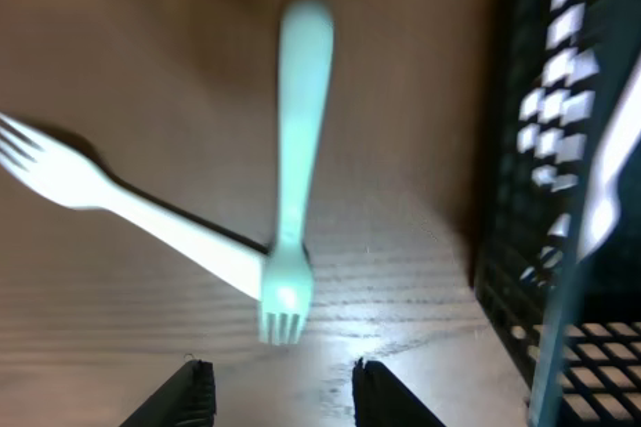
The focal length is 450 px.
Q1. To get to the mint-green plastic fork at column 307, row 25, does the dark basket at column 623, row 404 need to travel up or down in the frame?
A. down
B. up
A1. B. up

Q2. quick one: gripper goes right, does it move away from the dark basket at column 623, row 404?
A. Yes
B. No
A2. B. No

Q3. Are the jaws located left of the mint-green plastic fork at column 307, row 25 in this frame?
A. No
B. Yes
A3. B. Yes

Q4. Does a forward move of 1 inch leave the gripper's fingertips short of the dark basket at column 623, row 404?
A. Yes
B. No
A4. A. Yes

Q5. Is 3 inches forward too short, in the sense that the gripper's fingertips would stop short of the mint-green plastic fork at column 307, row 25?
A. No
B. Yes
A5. B. Yes

